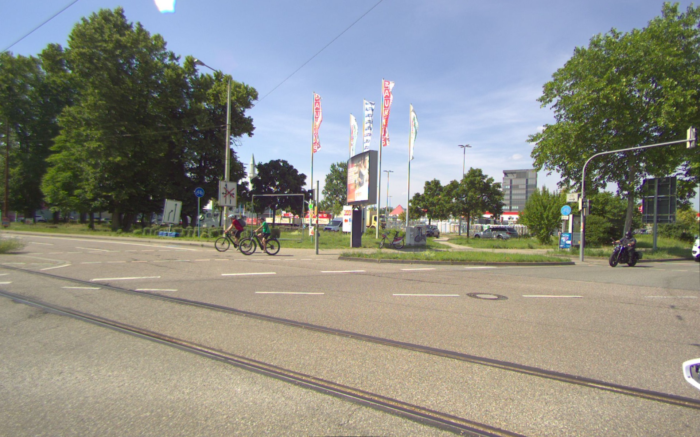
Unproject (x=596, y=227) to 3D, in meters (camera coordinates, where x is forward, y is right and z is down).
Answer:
(32.47, 22.04, 0.59)

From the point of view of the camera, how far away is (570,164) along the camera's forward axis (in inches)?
995

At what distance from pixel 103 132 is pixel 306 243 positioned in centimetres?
2615

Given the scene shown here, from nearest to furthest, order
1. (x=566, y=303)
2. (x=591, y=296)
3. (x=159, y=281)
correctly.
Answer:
1. (x=566, y=303)
2. (x=591, y=296)
3. (x=159, y=281)

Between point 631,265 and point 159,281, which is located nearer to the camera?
point 159,281

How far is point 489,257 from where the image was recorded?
15.5 metres

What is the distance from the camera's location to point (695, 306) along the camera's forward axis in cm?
723

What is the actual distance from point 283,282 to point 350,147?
28.2 metres

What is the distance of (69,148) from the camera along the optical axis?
124 ft

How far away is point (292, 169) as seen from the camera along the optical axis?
1694 inches

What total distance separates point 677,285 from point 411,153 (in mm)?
23353

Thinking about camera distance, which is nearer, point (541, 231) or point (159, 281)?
point (159, 281)

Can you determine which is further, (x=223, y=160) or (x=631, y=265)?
(x=223, y=160)

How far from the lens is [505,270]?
498 inches

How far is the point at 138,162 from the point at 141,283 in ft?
122

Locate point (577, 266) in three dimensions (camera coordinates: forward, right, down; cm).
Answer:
(1439, 901, 174)

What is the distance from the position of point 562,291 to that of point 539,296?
132 cm

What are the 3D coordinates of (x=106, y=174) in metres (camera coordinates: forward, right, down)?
(35.74, -24.53, -4.48)

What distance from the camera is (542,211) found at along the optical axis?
96.0 feet

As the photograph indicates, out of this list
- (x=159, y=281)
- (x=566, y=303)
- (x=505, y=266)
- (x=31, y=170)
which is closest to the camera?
(x=566, y=303)

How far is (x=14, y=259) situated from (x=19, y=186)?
51.4m

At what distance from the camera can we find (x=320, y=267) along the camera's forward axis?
38.8 feet

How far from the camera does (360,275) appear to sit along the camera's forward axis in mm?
10310
